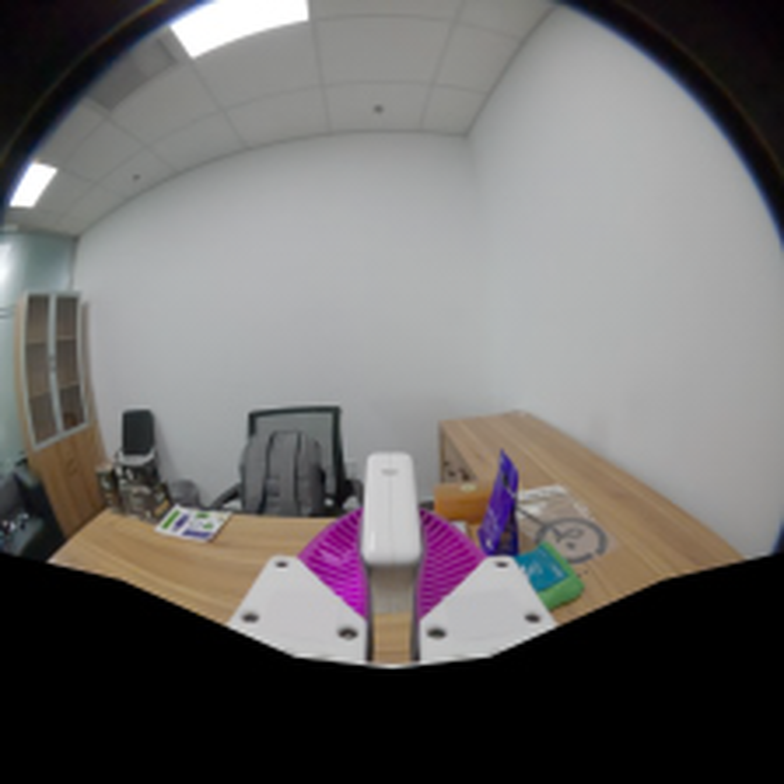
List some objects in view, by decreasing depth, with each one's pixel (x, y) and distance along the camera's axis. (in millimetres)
- black office chair: [320, 425], 1216 mm
- gray backpack: [281, 474], 1036 mm
- orange box: [456, 502], 599 mm
- white booklet: [187, 523], 586 mm
- clear plastic bag: [554, 516], 569 mm
- purple snack bag: [498, 530], 470 mm
- green packet: [547, 572], 384 mm

